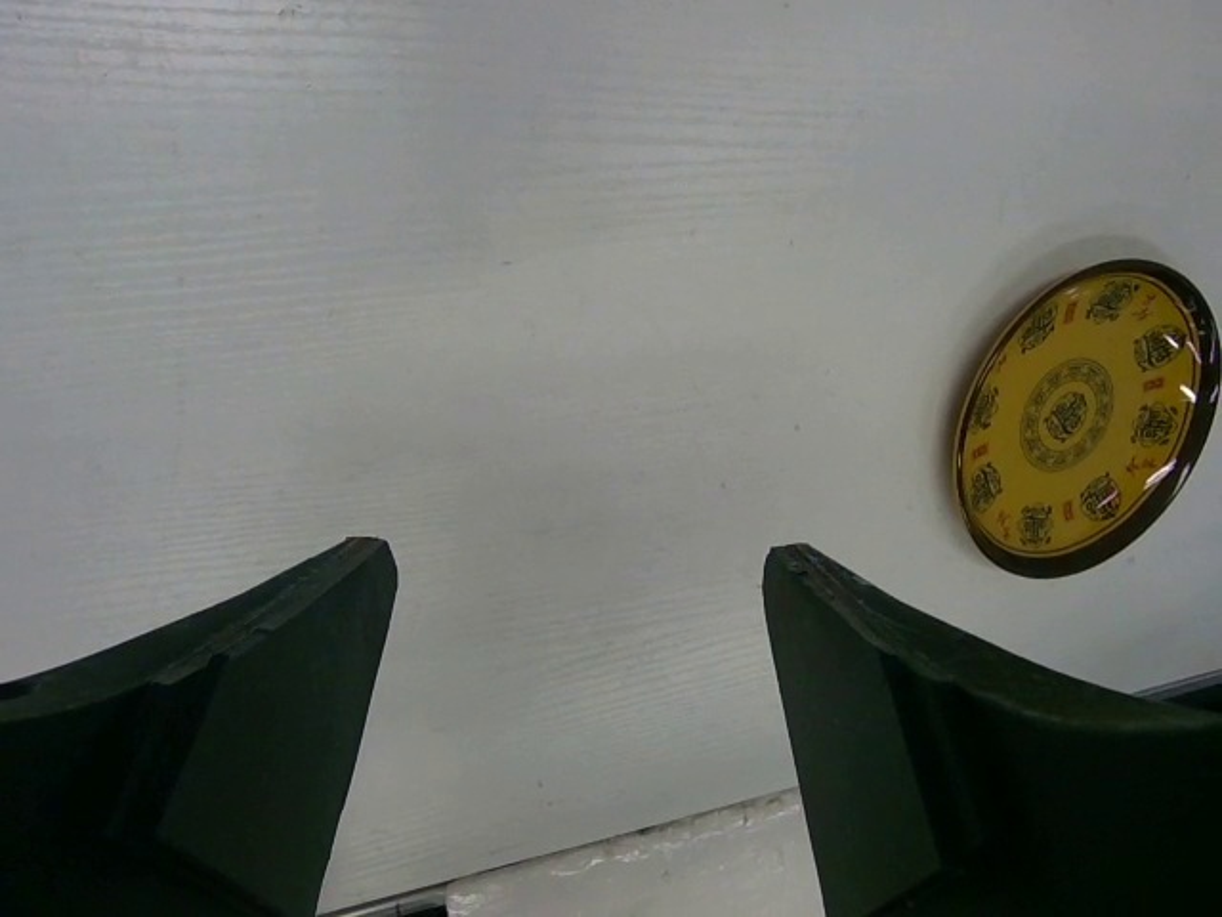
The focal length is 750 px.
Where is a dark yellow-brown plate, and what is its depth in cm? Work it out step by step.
Position in the image: (1093, 400)
Endpoints: (992, 558), (1181, 275)
Size in pixels = √((1181 - 992)² + (558 - 275)²) = 340 px
Actual size ≈ 14.9 cm
Distance from the camera = focal length · actual size / size in pixels = 750 · 14.9 / 340 = 32.9 cm
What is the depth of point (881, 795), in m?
0.087
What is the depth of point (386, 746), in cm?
30.0
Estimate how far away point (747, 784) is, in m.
0.365
